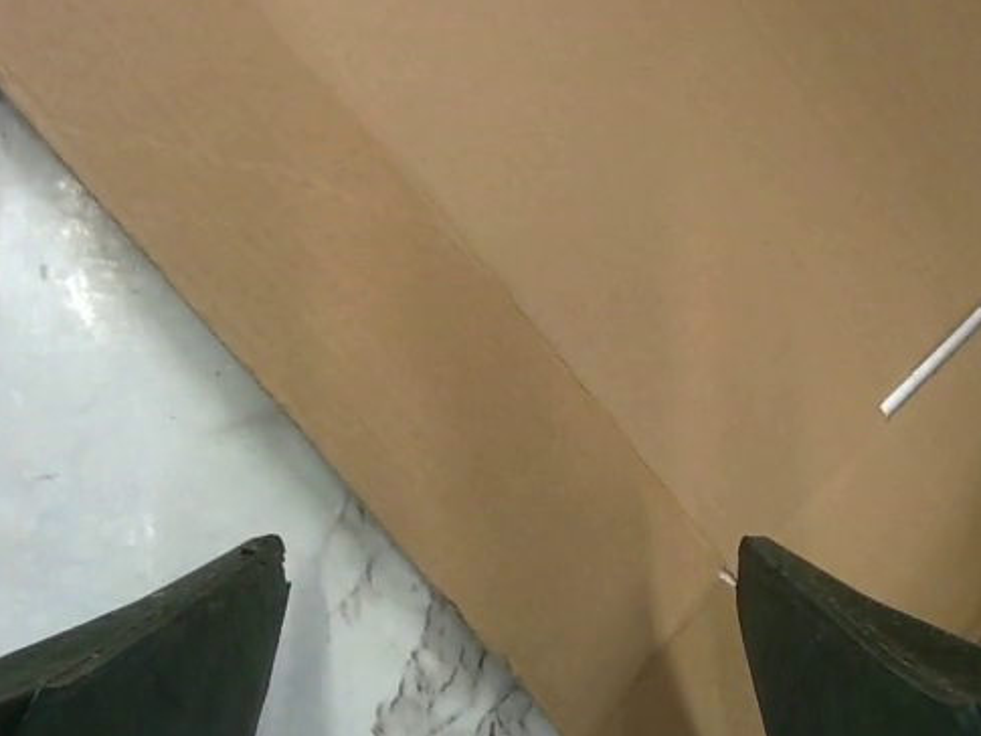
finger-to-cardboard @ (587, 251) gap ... 0.08 metres
